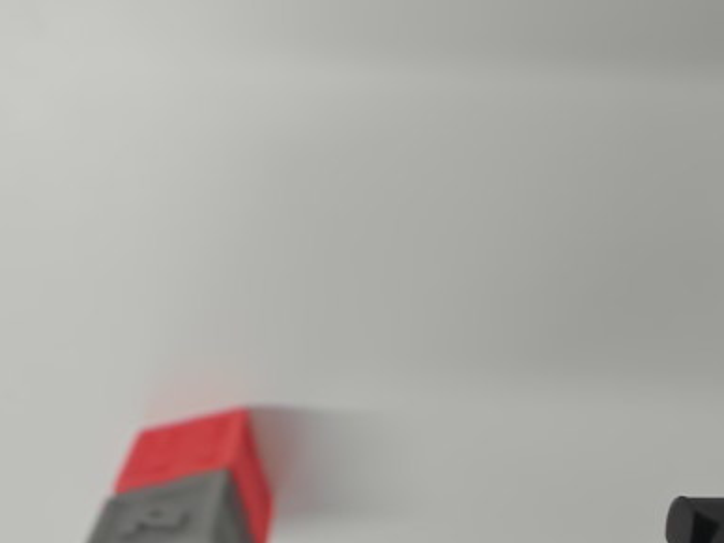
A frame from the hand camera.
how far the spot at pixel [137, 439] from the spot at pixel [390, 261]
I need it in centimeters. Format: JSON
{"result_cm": 14.5}
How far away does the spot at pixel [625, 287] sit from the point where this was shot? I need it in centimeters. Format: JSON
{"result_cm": 43.2}
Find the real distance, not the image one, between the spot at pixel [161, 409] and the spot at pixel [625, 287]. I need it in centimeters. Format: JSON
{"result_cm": 22.0}
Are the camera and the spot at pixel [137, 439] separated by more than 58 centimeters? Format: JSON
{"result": false}
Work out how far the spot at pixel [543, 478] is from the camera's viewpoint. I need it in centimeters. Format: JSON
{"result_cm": 45.8}
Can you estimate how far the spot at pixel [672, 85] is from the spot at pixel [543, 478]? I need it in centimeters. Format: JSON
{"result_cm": 18.9}
